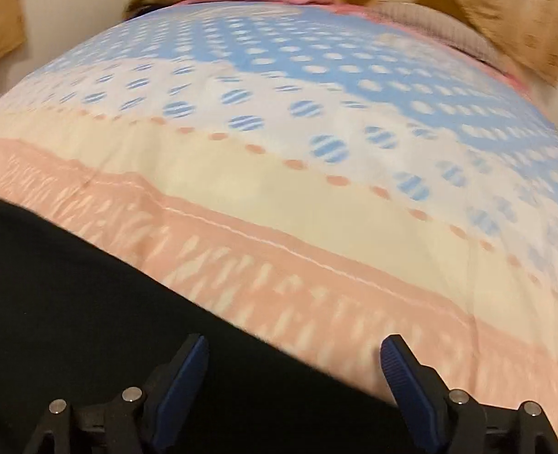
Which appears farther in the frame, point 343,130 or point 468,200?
point 343,130

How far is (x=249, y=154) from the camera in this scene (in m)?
0.198

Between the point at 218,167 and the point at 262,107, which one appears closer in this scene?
the point at 218,167

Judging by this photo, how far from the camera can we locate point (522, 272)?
0.154 meters

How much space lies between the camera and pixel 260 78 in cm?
29.2

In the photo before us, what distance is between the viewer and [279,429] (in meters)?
0.085

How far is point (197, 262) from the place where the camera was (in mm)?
138

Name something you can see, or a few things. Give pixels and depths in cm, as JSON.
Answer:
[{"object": "bedspread", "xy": [336, 167], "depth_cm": 19.6}, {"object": "pants", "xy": [61, 295], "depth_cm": 11.1}]

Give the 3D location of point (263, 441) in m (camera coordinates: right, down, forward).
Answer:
(-0.007, 0.077, 0.081)

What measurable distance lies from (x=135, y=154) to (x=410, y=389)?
0.227m

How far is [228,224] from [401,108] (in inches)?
9.72

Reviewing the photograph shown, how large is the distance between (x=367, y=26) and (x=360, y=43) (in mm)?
282

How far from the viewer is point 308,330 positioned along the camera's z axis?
0.118 meters

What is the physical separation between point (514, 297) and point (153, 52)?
54.7cm

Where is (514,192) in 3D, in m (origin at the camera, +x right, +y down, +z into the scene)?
(0.242, -0.045, 0.215)

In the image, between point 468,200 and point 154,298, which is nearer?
point 154,298

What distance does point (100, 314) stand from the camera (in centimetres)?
10.8

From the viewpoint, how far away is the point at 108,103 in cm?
25.8
